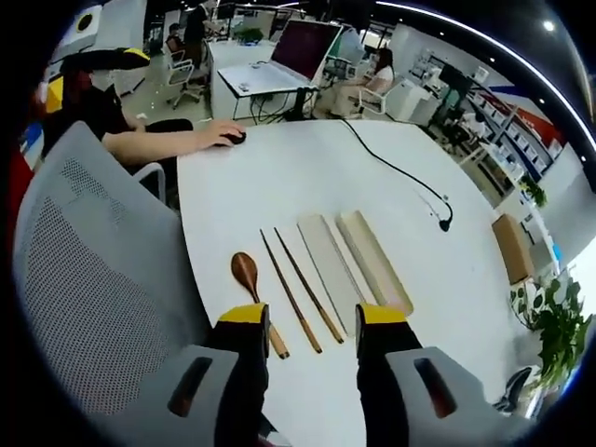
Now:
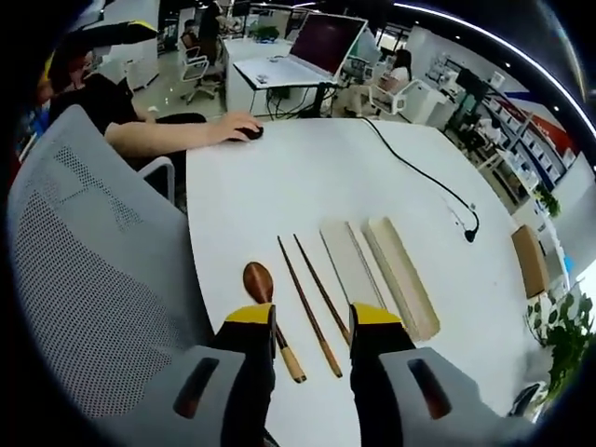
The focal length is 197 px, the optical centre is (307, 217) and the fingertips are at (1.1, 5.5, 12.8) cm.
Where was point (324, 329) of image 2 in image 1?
[303, 309]
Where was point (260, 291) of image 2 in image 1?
[246, 277]
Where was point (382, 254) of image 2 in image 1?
[354, 244]
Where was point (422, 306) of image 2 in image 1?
[396, 292]
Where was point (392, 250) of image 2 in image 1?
[364, 240]
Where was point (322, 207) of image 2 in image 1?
[300, 204]
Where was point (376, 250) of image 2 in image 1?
[349, 240]
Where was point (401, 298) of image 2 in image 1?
[374, 284]
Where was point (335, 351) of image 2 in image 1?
[314, 329]
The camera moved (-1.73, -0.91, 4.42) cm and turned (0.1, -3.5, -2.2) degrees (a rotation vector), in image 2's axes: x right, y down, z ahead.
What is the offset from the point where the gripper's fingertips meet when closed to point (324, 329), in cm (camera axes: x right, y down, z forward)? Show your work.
In image 1: (303, 309)
Lens distortion: too large to triangulate
Estimated depth ≈ 23.9 cm
Right of the camera ≈ 2.4 cm
Down from the camera ≈ 15.4 cm
From the fingertips = (right, down, depth) - fingertips = (2.4, 15.4, 23.9) - (1.1, 5.5, 12.8) = (1.3, 9.9, 11.1) cm
If I closed now, would that point be between the fingertips? no
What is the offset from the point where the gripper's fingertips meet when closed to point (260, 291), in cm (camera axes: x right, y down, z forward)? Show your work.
In image 1: (246, 277)
Lens distortion: small
With the camera's turn undone = (246, 277) rotated by (-0.1, 3.5, 2.2) degrees = (257, 274)
Parallax in y = 274 - 291 = -17 px
Pixels from centre = 274 - 217 = 57 px
Depth = (focal length · move down - pixels from centre · move ahead) / parallax = (197 · (-0.91) - 57 · 4.42) / (-17) = (-179.27 - 251.94) / (-17) = -431.21 / (-17) = 25.4 cm
Right of the camera ≈ -6.5 cm
Down from the camera ≈ 10.2 cm
From the fingertips = (right, down, depth) - fingertips = (-6.5, 10.2, 25.4) - (1.1, 5.5, 12.8) = (-7.6, 4.7, 12.6) cm
If I closed now, would that point be between the fingertips? no
